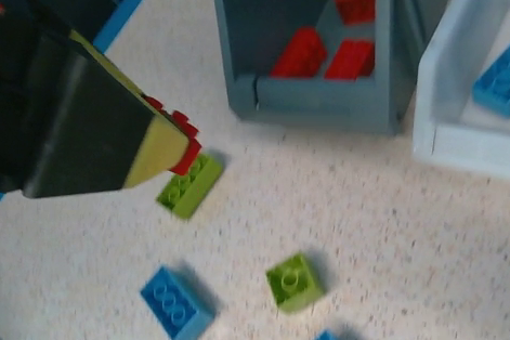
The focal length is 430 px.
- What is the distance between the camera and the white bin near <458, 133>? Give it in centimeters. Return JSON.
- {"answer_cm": 27.1}
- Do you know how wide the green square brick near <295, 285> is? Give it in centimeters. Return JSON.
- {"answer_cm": 3.2}
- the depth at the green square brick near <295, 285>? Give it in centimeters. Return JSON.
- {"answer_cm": 29.8}
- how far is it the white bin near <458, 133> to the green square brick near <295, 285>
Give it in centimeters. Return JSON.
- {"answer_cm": 14.9}
